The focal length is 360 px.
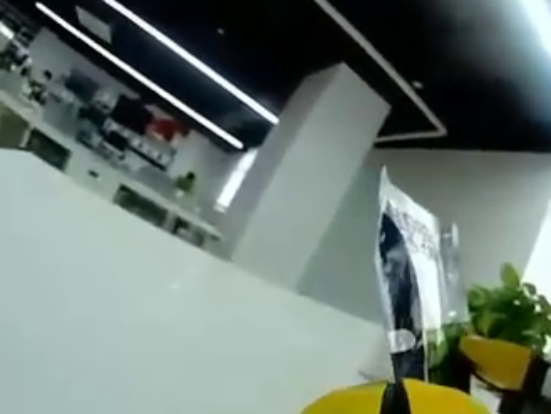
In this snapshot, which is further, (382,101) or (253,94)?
(253,94)

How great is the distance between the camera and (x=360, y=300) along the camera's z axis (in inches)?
132.85

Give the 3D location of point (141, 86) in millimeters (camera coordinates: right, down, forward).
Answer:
(-2166, -1778, 4989)

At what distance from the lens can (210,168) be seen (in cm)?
539.6

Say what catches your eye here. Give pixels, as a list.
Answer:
- white table [56, 315]

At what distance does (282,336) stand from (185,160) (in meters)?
4.988

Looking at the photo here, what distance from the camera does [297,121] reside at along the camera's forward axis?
10.163 feet

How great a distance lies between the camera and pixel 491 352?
16.2cm

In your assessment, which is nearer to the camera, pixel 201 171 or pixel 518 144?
pixel 518 144

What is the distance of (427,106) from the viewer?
3.051 meters

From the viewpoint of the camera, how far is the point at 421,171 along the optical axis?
3.543 metres

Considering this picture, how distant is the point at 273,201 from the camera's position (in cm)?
293.1

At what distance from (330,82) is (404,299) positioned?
310.9 centimetres

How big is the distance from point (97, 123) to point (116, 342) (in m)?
5.342

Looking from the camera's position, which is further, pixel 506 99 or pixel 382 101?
pixel 382 101

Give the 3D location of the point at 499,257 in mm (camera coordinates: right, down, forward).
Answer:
(1735, 401, 2362)

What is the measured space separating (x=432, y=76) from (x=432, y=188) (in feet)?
3.814

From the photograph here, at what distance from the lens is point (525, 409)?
0.163 meters
